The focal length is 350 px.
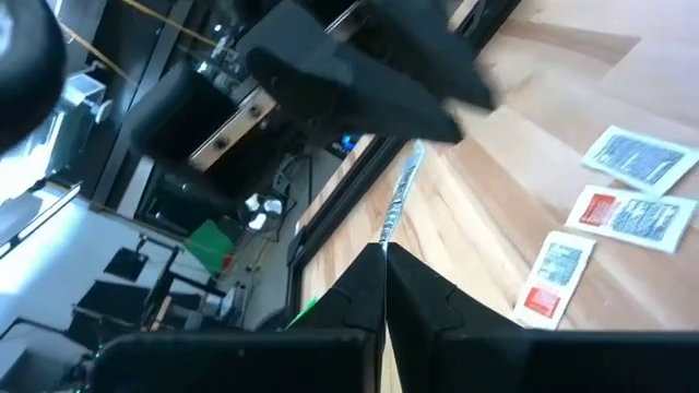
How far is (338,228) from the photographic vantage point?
1.896ft

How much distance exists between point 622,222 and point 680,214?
2.7cm

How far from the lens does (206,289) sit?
4378mm

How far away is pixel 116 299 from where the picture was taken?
3666 mm

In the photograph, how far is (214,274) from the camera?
467.2 centimetres

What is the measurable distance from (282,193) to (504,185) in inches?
182.63

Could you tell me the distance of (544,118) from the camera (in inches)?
11.79

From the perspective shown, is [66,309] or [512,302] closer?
[512,302]

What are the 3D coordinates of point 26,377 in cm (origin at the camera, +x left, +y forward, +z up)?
(301.7, 325.9, -164.7)

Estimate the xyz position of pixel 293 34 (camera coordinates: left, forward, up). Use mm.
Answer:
(23, 138, 65)

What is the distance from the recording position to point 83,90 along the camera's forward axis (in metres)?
4.00

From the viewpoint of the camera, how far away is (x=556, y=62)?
32.0cm

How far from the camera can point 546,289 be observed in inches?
8.82

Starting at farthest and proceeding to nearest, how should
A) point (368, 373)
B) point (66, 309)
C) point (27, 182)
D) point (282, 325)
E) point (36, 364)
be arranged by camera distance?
point (27, 182) > point (66, 309) > point (36, 364) > point (282, 325) > point (368, 373)

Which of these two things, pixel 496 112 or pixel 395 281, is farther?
pixel 496 112

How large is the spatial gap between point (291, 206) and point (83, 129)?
269.0cm

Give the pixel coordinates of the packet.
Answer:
(402,192)

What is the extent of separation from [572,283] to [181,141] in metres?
0.23
